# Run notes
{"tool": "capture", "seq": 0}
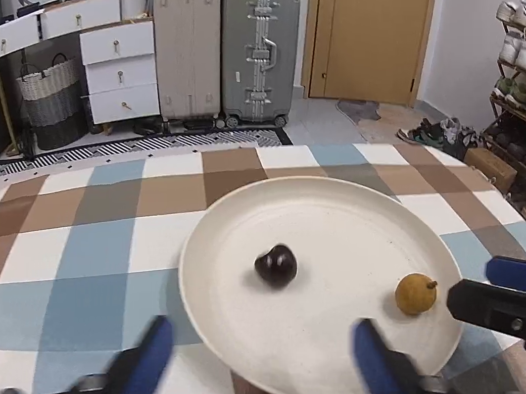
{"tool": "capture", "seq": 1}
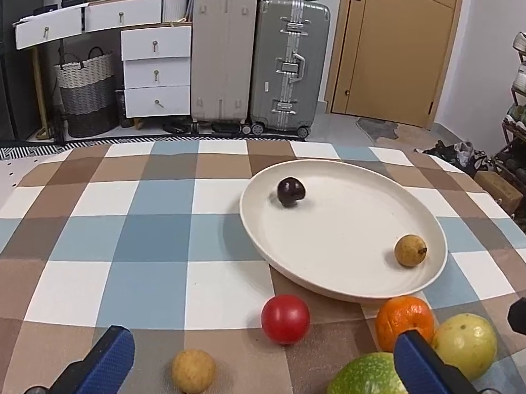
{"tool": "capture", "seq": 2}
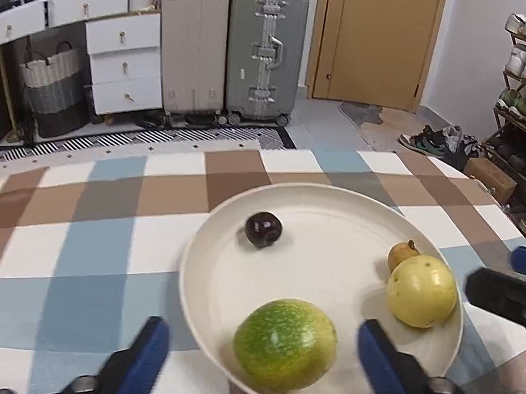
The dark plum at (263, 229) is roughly 2.7 cm across.
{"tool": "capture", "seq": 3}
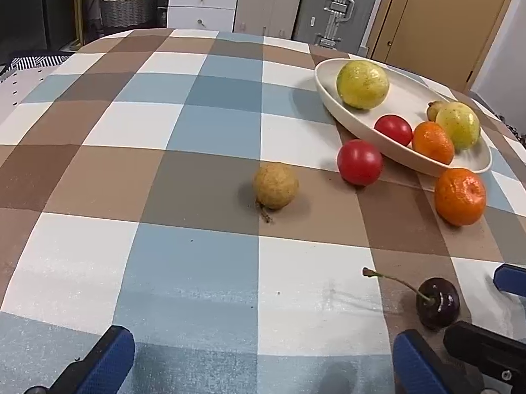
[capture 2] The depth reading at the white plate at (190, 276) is 18.9 cm.
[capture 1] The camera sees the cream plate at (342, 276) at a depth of 24.5 cm.
